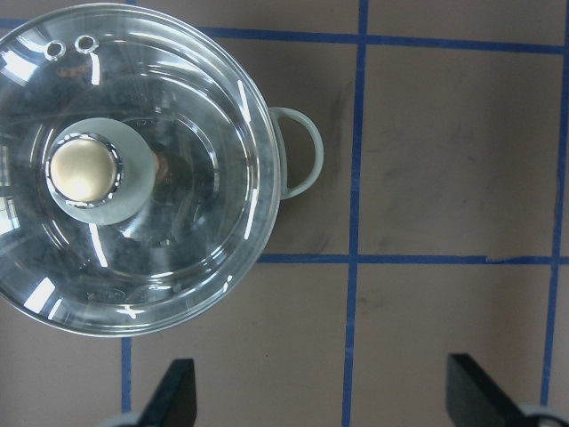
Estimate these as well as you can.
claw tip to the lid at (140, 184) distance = 16.7 centimetres
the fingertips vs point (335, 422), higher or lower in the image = higher
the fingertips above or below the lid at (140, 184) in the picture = below
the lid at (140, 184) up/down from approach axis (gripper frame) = up: 6.7 centimetres
